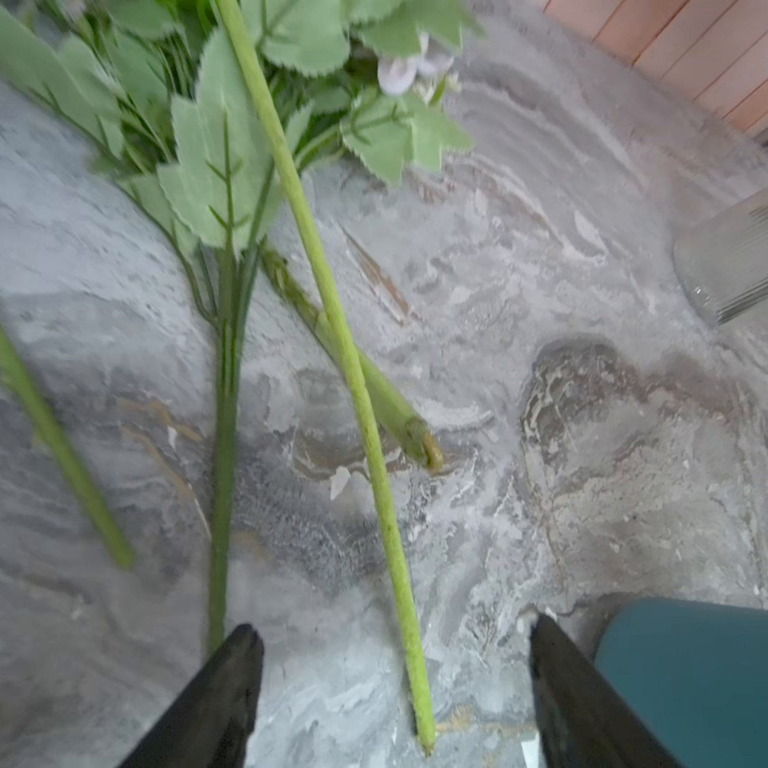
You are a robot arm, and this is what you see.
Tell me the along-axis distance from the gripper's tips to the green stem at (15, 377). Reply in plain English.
That'd be 5.8 cm.
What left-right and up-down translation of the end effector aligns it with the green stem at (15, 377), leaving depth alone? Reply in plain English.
Shift 11.2 cm to the left and 3.5 cm up.
